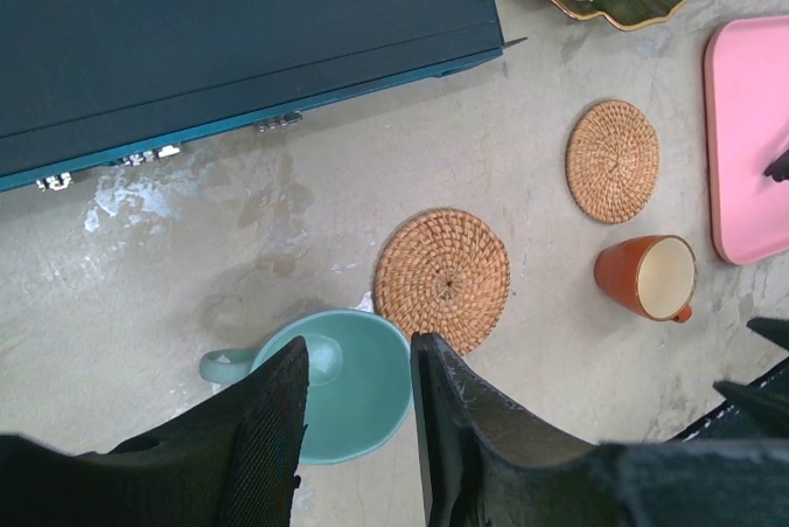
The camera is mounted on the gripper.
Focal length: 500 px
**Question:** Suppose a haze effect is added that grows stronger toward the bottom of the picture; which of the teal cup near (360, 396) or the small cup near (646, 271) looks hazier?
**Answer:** the teal cup

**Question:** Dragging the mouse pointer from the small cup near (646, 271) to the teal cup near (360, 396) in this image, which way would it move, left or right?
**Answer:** left

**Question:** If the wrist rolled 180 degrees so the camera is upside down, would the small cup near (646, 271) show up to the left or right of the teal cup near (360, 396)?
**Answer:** left

